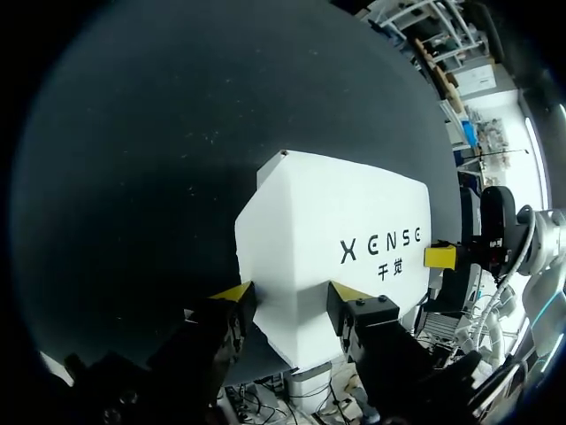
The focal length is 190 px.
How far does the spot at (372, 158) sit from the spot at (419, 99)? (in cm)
~36.8 cm.
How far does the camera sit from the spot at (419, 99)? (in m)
~0.326 m.
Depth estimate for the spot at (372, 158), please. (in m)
~0.196 m.
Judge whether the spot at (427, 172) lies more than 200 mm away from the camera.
Yes.
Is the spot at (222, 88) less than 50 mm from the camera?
No.
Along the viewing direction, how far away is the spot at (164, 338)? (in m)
~0.093 m.
